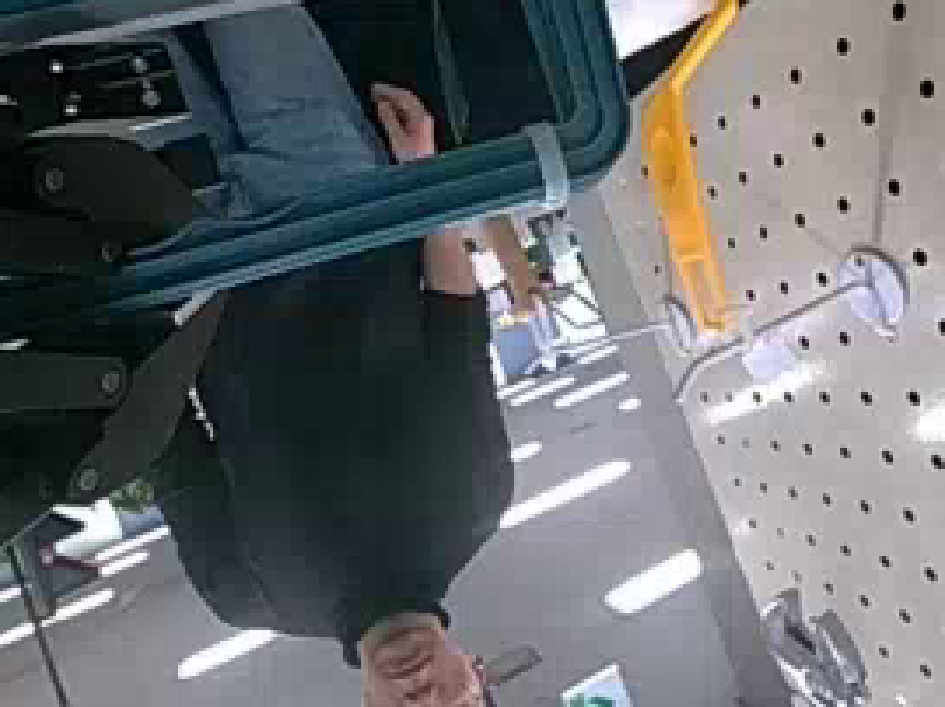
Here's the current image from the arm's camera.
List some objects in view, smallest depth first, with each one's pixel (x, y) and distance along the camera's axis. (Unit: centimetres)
1. metal pegboard hook: [873, 285]; 31.1 cm
2. metal pegboard hook: [673, 320]; 47.5 cm

